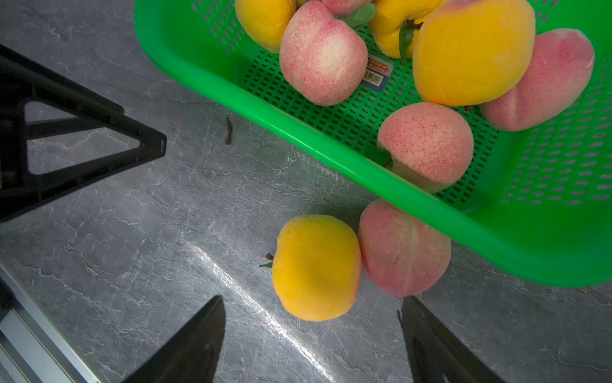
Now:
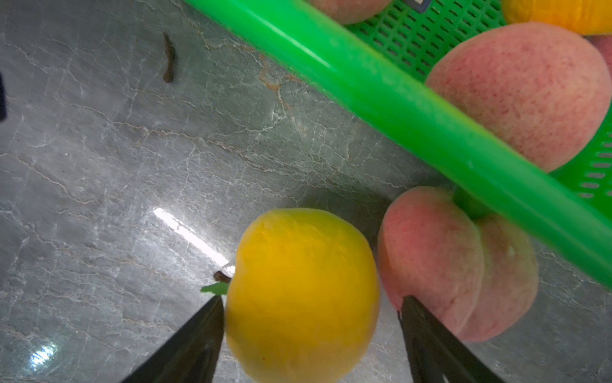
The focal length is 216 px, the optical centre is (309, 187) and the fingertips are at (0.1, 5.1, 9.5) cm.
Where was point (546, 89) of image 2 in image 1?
[422, 139]
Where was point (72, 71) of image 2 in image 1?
[176, 142]
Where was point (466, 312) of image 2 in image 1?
[407, 266]
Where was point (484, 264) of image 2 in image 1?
[412, 234]
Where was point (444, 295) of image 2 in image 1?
[392, 254]
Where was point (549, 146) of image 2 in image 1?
[434, 167]
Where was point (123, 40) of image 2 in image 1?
[204, 123]
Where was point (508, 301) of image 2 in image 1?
[430, 257]
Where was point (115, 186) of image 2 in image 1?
[194, 206]
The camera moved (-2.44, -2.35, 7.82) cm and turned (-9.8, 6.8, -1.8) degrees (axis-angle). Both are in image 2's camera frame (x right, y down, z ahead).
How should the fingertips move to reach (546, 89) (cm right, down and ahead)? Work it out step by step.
Same point in image 1: (422, 139)
Lens distortion: small
With the camera's turn undone = (422, 139) rotated by (9.8, -6.8, 1.8) degrees = (398, 105)
Disparity in x = 398 − 546 = -148 px
Pixels from centre = 398 − 309 = 89 px
Depth = (focal length × move right − pixels from centre × move ahead) ÷ disparity = (216 × (-2.44) − 89 × 7.82) ÷ (-148) = (-527.04 − 695.98) ÷ (-148) = -1223.02 ÷ (-148) = 8.3 cm
Right of the camera ≈ 9.2 cm
Down from the camera ≈ -3.5 cm
From the fingertips = (right, down, depth) − fingertips = (9.2, -3.5, 8.3) − (0.1, 5.1, 9.5) = (9.1, -8.6, -1.2) cm
Would closing now pinch that exact spot? no
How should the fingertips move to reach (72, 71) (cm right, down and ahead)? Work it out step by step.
Same point in image 1: (176, 142)
Lens distortion: small
With the camera's turn undone = (176, 142) rotated by (9.8, -6.8, 1.8) degrees = (131, 90)
Disparity in x = 131 − 72 = 59 px
Pixels from centre = 131 − 309 = -178 px
Depth = (focal length × move right − pixels from centre × move ahead) ÷ disparity = (216 × (-2.44) − (-178) × 7.82) ÷ 59 = (-527.04 − (-1391.96)) ÷ 59 = 864.92 ÷ 59 = 14.7 cm
Right of the camera ≈ -16.2 cm
Down from the camera ≈ -7.3 cm
From the fingertips = (right, down, depth) − fingertips = (-16.2, -7.3, 14.7) − (0.1, 5.1, 9.5) = (-16.3, -12.4, 5.2) cm
Would closing now pinch that exact spot? no
